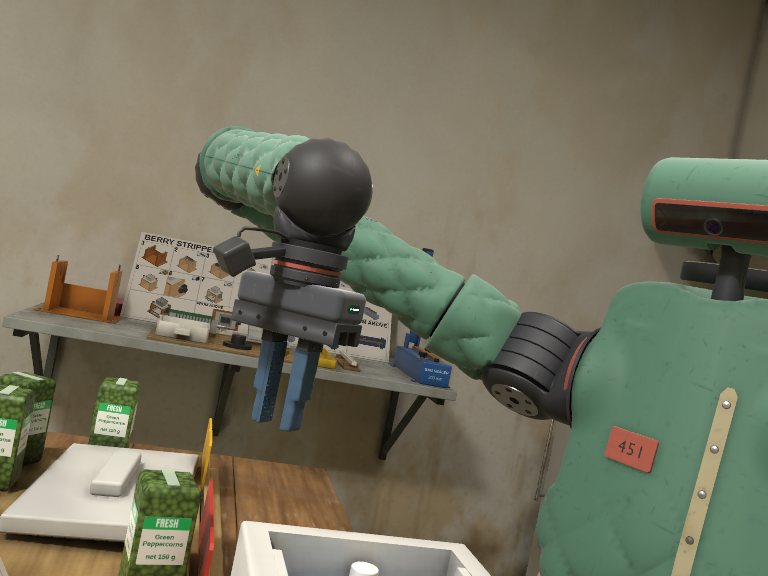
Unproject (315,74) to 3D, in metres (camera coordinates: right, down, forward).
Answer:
(-0.232, -0.722, 2.480)

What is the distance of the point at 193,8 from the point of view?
2381 millimetres

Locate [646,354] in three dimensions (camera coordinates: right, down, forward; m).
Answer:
(0.336, 0.085, 0.938)

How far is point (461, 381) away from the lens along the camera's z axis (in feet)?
8.74

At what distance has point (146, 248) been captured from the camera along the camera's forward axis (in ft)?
7.61

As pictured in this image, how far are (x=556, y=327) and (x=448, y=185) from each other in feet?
5.28

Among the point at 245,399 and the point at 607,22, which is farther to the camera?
the point at 607,22

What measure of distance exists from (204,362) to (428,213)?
92.8 centimetres

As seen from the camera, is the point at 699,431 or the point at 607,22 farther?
the point at 607,22

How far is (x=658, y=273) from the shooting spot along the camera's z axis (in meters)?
2.81

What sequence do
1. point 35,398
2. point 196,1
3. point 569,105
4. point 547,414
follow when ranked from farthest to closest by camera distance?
point 569,105, point 196,1, point 547,414, point 35,398

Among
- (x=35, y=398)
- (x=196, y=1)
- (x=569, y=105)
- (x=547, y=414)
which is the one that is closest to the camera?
(x=35, y=398)

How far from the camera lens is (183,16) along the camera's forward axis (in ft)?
7.79

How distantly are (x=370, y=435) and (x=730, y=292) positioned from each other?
1818 millimetres

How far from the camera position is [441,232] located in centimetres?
261.2

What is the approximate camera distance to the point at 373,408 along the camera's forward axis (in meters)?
2.60

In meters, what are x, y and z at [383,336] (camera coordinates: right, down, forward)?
(-0.002, 0.161, 2.426)

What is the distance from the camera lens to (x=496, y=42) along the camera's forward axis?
8.567 feet

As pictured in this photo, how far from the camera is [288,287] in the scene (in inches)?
25.28

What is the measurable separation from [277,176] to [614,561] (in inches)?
24.21

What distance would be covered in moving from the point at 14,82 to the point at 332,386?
4.623 ft

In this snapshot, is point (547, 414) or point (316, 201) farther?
point (547, 414)

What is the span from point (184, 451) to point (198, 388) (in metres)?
1.41
